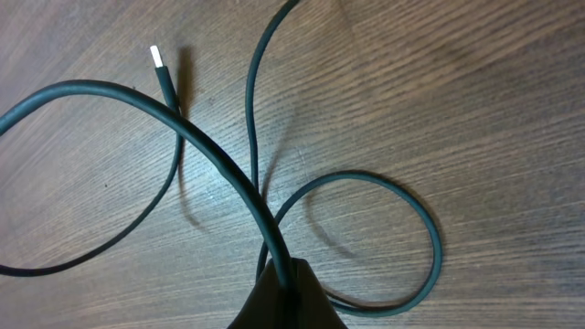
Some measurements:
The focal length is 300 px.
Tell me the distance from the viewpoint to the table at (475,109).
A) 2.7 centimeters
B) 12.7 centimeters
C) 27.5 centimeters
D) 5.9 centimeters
B)
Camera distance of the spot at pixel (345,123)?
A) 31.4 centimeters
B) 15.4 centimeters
B)
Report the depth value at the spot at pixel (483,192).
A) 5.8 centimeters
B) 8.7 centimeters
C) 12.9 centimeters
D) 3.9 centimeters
C)
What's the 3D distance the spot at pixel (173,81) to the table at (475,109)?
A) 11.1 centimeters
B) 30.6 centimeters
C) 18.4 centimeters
C)
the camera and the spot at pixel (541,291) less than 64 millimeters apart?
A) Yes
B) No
B)
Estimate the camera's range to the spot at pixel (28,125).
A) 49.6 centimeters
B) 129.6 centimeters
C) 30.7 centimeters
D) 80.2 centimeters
C)
